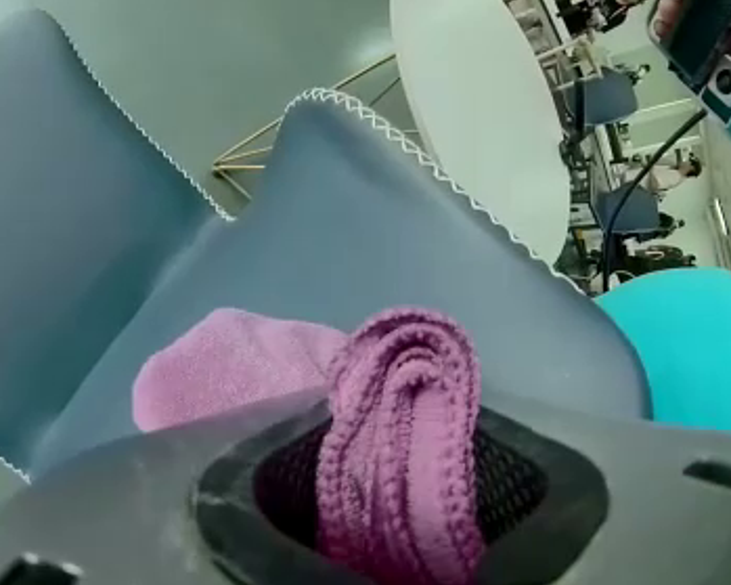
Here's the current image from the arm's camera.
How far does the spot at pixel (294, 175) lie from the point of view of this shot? Approximately 7.6 in.
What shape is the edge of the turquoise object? Its edge is rounded.
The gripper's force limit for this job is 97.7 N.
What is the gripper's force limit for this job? The gripper's force limit is 97.7 N.
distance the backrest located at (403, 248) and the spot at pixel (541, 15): Approximately 100.1 in.
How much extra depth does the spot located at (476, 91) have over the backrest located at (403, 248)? Approximately 5.9 in.
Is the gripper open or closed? Closed on some cloth
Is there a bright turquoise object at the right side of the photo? Yes, a bright turquoise object is at the right side.
